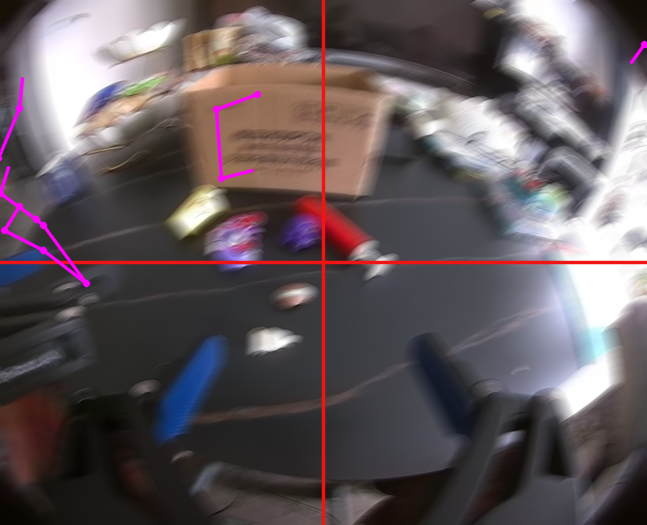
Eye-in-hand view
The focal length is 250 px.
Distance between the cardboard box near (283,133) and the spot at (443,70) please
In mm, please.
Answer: 1691
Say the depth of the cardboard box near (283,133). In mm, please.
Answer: 251
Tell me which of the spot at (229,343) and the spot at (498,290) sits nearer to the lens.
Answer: spot at (229,343)
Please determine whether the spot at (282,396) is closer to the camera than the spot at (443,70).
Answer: Yes.
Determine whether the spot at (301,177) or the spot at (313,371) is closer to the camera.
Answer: spot at (313,371)
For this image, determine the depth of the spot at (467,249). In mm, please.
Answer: 299
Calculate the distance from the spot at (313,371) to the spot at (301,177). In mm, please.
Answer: 230
